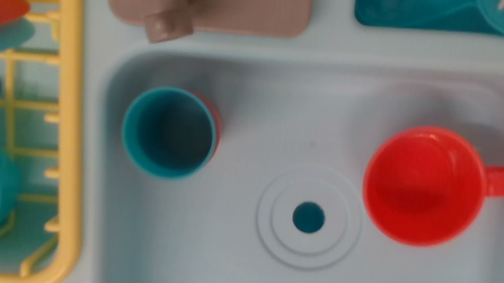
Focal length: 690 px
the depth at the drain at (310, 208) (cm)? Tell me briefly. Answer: It's 37.9 cm away.
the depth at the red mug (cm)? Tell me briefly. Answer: It's 36.8 cm away.
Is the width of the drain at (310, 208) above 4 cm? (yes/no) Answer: yes
